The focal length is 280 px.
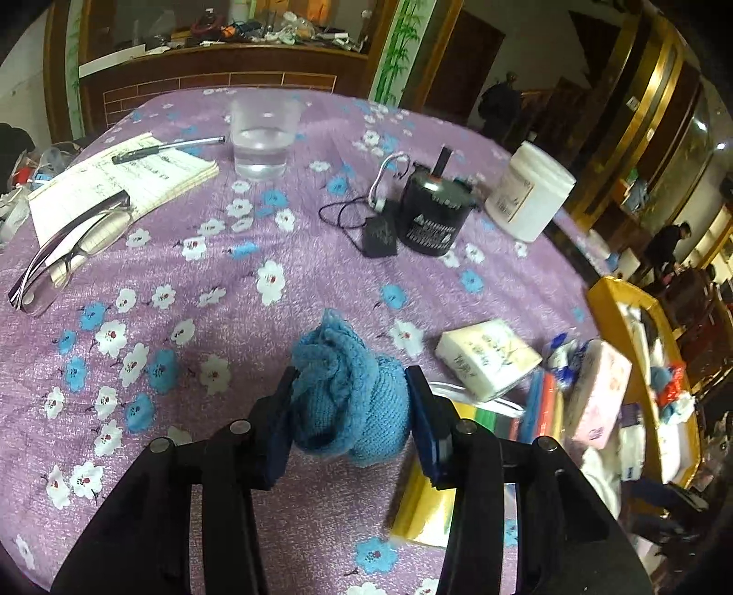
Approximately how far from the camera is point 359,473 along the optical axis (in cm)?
12.4

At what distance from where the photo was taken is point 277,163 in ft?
0.803

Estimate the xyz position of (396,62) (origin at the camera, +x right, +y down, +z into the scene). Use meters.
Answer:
(0.199, -1.061, 0.915)

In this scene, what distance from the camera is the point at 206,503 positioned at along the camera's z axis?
4.7cm

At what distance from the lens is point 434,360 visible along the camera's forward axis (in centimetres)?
17.3

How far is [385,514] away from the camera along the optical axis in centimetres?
11.2

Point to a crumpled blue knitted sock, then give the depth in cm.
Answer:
(353, 412), 9.0 cm

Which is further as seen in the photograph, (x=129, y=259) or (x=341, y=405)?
(x=129, y=259)

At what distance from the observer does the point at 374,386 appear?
0.323 feet

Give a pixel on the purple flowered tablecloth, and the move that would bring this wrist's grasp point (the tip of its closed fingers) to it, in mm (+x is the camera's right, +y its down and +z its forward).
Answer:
(193, 275), offset (-106, -52, 37)

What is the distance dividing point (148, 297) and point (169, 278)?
2.0 centimetres

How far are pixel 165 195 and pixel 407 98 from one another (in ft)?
4.158

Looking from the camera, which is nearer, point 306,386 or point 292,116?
point 306,386

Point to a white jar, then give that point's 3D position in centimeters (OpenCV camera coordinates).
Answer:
[527,197], at (20.1, -11.8, 26.3)

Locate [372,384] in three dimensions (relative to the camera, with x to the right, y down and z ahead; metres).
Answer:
(0.007, 0.029, 0.096)

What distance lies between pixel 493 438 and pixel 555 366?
0.156 meters

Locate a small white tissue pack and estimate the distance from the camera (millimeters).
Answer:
(486, 362), 150 millimeters

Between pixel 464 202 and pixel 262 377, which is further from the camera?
pixel 464 202

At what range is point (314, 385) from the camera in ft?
0.320

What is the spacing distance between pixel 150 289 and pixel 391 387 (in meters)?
0.161

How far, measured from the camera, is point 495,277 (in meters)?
0.242
